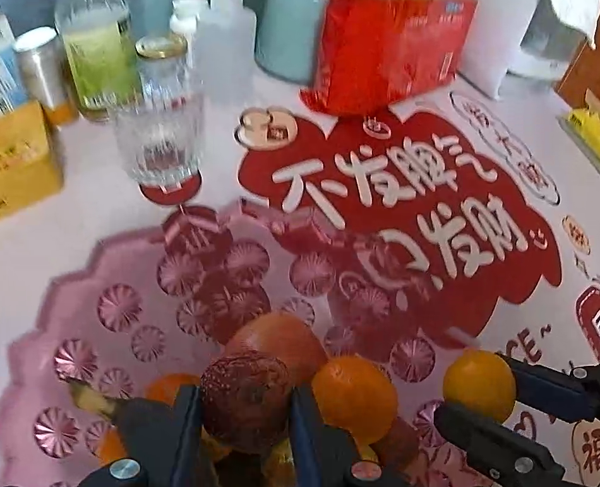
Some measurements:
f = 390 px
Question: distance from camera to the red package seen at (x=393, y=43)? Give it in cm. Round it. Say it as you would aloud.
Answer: thirty-seven centimetres

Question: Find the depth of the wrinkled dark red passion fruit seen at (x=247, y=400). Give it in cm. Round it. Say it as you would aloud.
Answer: eleven centimetres

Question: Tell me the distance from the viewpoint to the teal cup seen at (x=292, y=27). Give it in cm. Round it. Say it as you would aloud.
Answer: forty centimetres

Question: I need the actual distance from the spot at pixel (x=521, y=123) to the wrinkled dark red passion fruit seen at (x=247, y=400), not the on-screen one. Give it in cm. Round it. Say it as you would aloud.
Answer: sixty-three centimetres

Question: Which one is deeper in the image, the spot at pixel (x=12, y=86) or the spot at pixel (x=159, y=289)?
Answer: the spot at pixel (x=12, y=86)

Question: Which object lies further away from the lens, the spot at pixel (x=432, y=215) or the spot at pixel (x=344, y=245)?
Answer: the spot at pixel (x=432, y=215)

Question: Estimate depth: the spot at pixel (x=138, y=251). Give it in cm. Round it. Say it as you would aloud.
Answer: twenty-two centimetres

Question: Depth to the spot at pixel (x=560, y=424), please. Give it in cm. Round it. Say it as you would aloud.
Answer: twenty-seven centimetres

